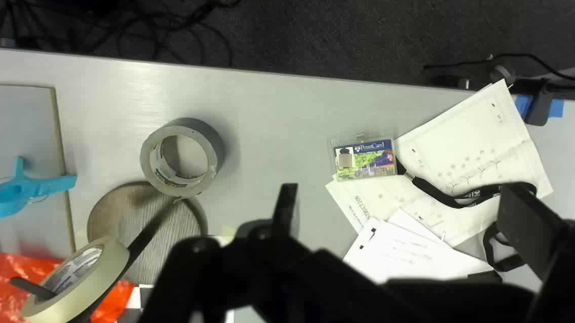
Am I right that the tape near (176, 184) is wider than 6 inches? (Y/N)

N

